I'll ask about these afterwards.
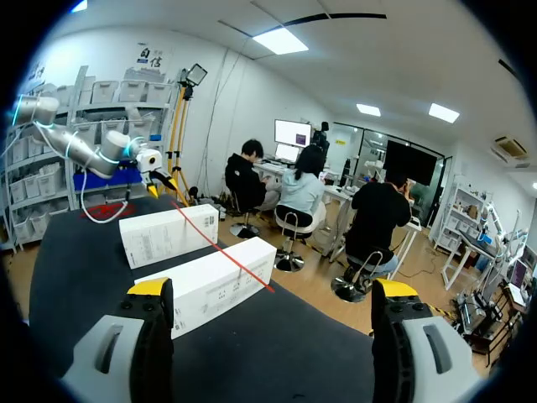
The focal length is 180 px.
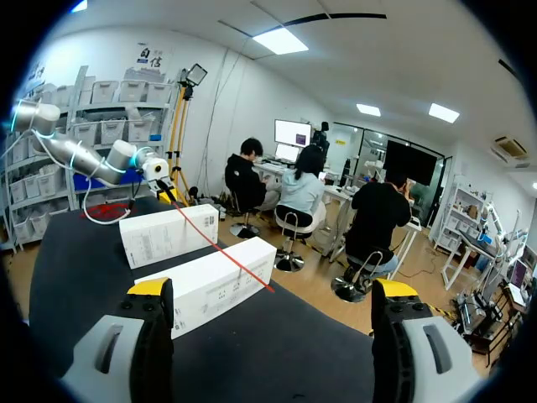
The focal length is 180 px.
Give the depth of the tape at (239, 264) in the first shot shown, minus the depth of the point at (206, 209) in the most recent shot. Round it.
-0.2 m
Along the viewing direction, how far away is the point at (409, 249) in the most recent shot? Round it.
~2.5 m
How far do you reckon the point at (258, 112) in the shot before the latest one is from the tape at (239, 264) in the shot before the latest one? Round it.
~3.3 m
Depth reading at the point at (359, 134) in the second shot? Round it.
~4.9 m
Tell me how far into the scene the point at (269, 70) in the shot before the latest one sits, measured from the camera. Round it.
~2.8 m
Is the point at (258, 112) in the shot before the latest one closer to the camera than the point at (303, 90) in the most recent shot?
yep
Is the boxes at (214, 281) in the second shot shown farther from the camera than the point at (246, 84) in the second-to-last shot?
nope
